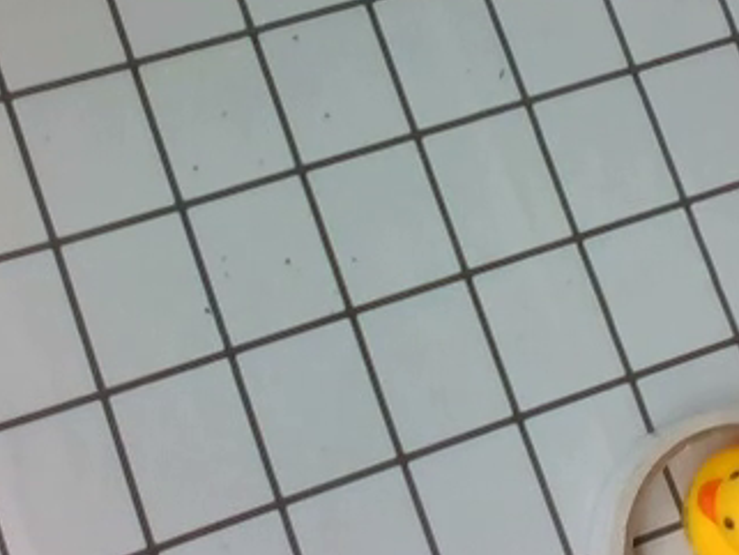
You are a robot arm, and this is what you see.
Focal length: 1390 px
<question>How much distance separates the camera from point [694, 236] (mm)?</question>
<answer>Around 462 millimeters</answer>
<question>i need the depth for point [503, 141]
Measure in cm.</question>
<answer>Around 45.8 centimeters</answer>
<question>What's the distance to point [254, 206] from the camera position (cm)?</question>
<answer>Around 44.0 centimeters</answer>
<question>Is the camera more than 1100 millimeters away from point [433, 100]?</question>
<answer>No</answer>
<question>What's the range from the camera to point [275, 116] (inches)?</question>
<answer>Around 17.6 inches</answer>
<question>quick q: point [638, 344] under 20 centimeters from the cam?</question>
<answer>No</answer>
